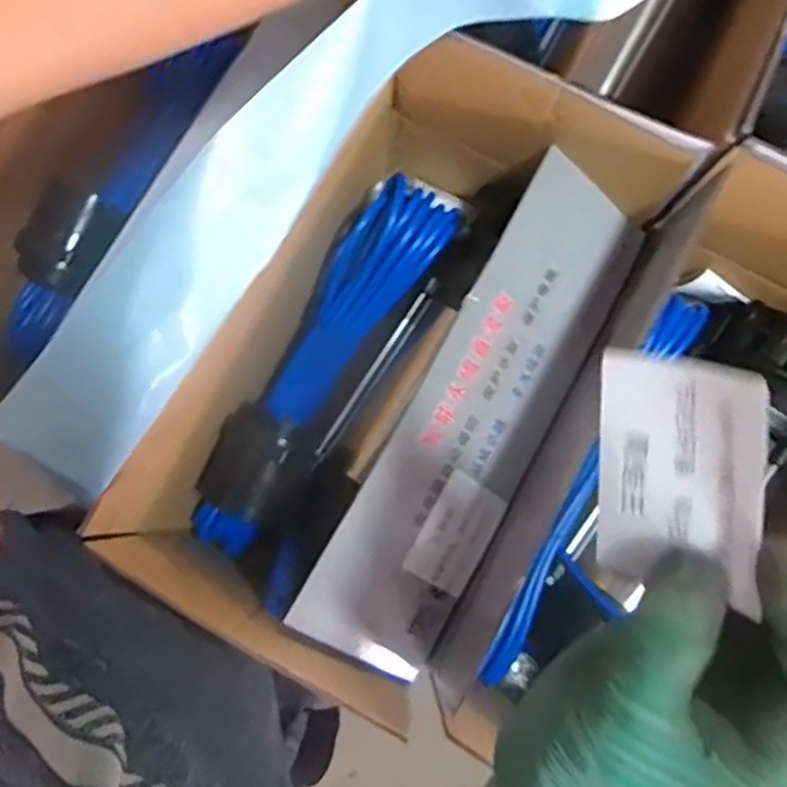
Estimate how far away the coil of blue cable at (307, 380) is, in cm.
60.8
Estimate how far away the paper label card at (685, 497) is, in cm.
23.2
